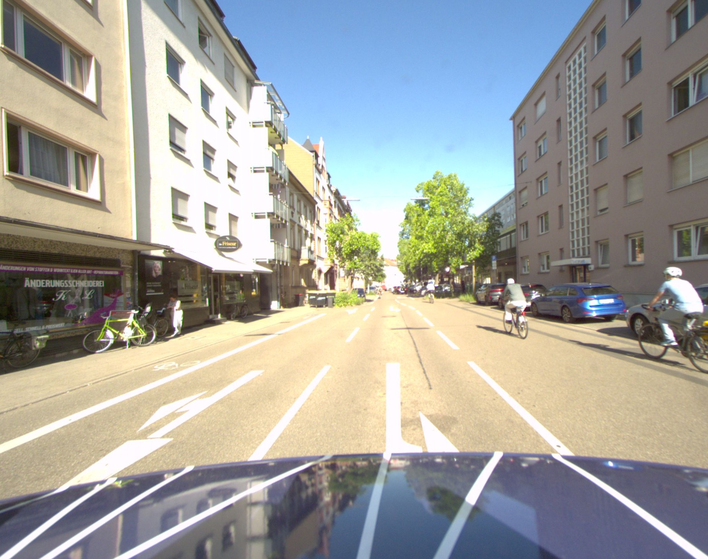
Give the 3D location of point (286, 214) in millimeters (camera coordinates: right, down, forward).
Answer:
(-4429, -4396, 23139)

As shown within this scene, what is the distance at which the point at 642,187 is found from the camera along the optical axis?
13.2m

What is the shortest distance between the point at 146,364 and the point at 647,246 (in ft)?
59.5

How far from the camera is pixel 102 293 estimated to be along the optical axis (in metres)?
11.3

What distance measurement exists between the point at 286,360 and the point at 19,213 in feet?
22.2

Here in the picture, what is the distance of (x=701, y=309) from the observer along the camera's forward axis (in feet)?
15.2

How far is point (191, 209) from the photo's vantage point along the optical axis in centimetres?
1475

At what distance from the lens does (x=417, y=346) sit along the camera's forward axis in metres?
8.73

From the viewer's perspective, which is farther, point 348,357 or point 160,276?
point 160,276

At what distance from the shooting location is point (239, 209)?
19161 millimetres

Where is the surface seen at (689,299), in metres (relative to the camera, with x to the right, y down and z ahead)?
(5.50, 0.32, 4.81)

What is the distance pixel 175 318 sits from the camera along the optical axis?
1218 centimetres

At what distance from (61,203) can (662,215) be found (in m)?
19.7

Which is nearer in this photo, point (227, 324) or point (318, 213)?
point (227, 324)

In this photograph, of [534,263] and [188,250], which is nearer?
[188,250]

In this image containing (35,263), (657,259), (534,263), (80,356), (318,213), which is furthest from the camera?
(318,213)

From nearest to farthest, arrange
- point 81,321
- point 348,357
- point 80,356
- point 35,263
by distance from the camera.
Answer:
point 348,357
point 35,263
point 80,356
point 81,321

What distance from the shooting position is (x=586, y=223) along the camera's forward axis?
17029 millimetres

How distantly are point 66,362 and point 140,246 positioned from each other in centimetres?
341

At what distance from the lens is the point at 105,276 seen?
1024cm

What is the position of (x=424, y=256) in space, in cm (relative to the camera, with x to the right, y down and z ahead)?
(808, -245, 3582)

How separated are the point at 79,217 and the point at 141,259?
7.27 feet

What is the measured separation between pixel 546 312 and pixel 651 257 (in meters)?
4.88
